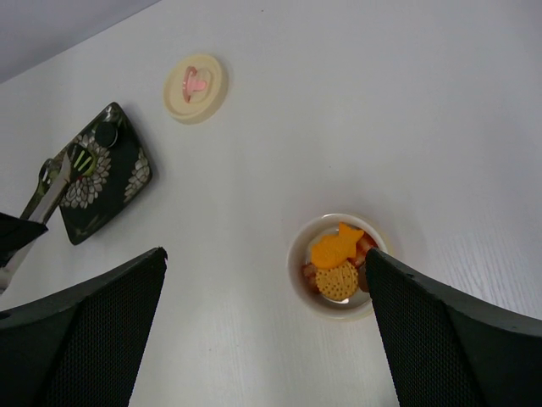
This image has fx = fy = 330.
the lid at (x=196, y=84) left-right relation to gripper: Left
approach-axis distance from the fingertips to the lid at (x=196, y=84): 15.8 in
